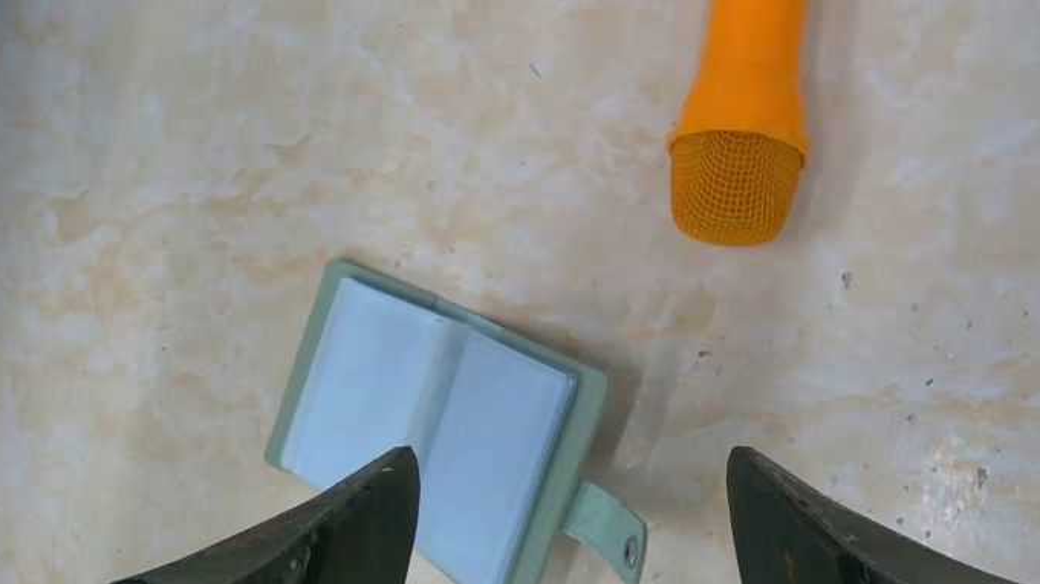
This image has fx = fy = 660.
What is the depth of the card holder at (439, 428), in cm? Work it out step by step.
Physical span ≈ 10.1 cm
Edge pixels: (422, 554), (523, 338)
Span in pixels = √((523 - 422)² + (554 - 338)²) = 238 px
Depth = focal length · physical span / span in pixels = 660 · 10.1 / 238 = 28.0 cm
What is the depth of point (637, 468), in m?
0.27
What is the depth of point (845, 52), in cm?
24.8
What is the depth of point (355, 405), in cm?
29.5
